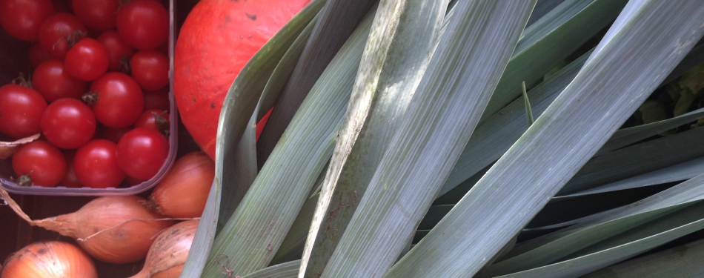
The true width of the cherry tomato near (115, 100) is three centimetres.
